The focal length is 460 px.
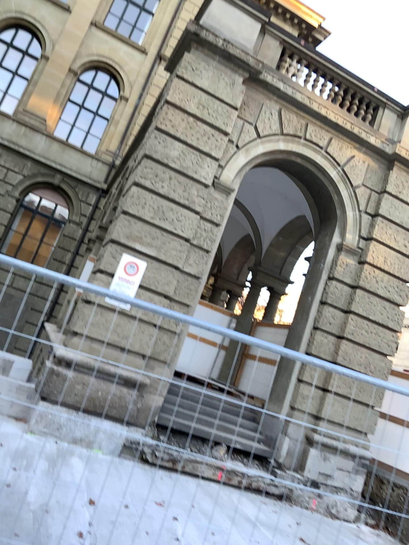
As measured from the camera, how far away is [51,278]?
7.28ft

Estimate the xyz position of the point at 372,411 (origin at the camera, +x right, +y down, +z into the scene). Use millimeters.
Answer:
(876, 749, 2365)

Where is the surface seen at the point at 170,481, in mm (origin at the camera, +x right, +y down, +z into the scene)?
(-161, 1031, 2191)

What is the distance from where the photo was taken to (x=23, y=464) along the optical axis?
6.83 feet

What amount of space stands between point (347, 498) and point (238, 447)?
60 centimetres

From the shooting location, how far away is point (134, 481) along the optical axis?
85.6 inches

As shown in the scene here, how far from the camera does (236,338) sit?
2.26 m

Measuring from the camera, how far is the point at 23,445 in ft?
6.78

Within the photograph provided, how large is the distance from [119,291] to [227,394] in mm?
744

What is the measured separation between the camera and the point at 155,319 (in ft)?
7.41

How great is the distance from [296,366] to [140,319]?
2.71 feet

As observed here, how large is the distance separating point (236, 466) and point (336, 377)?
0.67 m

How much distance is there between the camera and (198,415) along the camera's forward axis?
7.30 ft

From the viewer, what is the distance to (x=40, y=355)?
7.11ft

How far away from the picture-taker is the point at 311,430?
2279mm

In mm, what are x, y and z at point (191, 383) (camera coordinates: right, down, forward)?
(-60, 578, 2260)
